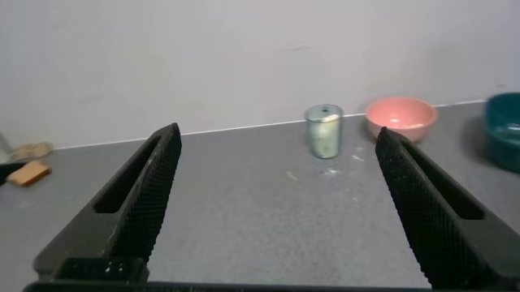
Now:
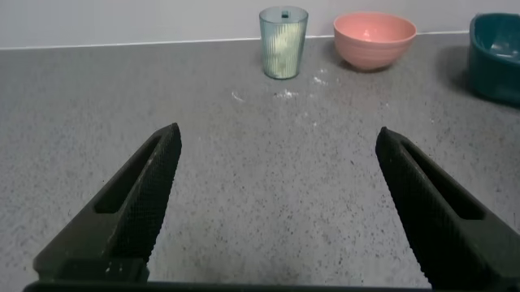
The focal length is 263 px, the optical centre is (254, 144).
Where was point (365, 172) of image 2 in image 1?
[396, 240]
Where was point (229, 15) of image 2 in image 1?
[281, 106]
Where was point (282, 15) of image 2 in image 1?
[322, 110]
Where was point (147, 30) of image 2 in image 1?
[219, 121]
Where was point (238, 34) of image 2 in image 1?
[288, 118]
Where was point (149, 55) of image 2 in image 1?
[222, 140]
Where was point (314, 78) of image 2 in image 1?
[353, 156]
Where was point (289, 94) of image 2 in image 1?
[333, 172]
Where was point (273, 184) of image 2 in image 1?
[324, 250]
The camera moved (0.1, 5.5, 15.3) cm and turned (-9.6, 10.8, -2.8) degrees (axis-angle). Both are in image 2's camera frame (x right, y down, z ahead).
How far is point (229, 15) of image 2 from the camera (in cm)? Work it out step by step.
Same point in image 1: (281, 106)
Lens distortion: small
With the camera's turn undone = (281, 106) rotated by (9.6, -10.8, 2.8) degrees = (234, 60)
Disparity in y = 60 - 15 = 45 px
Pixels from centre = 60 - 144 = -84 px
Depth = (focal length * move down - pixels from centre * move ahead) / disparity = (263 * 5.5 - (-84) * 15.3) / 45 = (1446.5 - (-1285.2)) / 45 = 2731.7 / 45 = 60.7 cm
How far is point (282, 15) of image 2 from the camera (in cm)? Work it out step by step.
Same point in image 1: (322, 110)
Lens distortion: small
With the camera's turn undone = (322, 110) rotated by (9.6, -10.8, 2.8) degrees = (275, 68)
Disparity in y = 68 - 15 = 53 px
Pixels from centre = 68 - 144 = -76 px
Depth = (focal length * move down - pixels from centre * move ahead) / disparity = (263 * 5.5 - (-76) * 15.3) / 53 = (1446.5 - (-1162.8)) / 53 = 2609.3 / 53 = 49.2 cm
